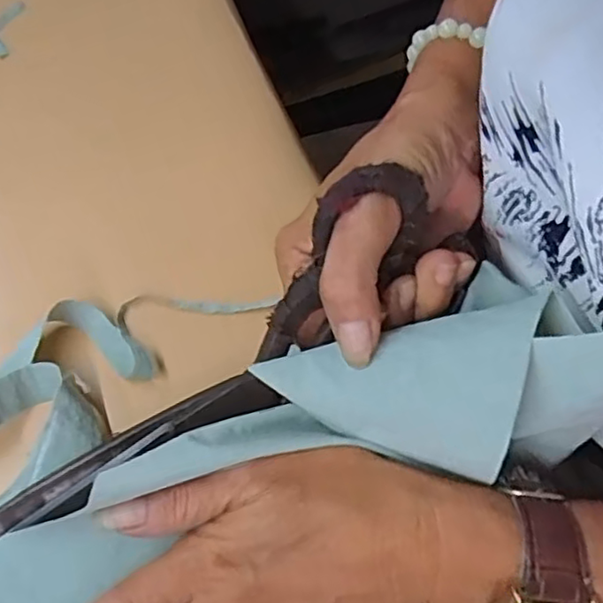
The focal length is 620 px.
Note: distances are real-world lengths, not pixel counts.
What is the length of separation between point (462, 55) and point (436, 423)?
147 millimetres

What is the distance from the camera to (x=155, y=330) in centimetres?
28.3

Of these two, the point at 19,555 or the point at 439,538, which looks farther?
the point at 19,555

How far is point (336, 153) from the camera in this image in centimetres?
92.6

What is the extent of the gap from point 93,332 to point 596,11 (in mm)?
219

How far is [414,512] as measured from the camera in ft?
0.69

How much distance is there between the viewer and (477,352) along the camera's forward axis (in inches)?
8.52

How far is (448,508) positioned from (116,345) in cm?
15.2

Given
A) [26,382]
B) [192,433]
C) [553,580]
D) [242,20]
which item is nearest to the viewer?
[553,580]

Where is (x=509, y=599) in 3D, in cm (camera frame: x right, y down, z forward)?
(6.1, 9.0, 20.4)

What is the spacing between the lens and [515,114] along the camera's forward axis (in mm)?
218

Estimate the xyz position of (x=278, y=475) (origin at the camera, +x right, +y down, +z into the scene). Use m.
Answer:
(-0.009, 0.058, 0.214)

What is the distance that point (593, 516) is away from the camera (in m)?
0.22

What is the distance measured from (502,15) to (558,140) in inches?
1.99

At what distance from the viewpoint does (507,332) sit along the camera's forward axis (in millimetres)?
217

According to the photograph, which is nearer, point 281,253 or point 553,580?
point 553,580

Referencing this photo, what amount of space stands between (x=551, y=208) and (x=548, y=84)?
51 millimetres

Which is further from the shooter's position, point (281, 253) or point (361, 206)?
point (281, 253)

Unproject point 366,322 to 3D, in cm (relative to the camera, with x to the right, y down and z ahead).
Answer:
(2.1, 0.7, 21.9)

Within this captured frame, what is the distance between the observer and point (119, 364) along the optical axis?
0.27 metres

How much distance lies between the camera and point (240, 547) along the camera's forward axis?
0.694ft

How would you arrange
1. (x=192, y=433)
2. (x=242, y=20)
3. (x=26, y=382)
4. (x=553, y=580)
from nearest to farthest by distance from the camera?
(x=553, y=580) < (x=192, y=433) < (x=26, y=382) < (x=242, y=20)

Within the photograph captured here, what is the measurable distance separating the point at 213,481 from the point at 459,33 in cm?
20.0
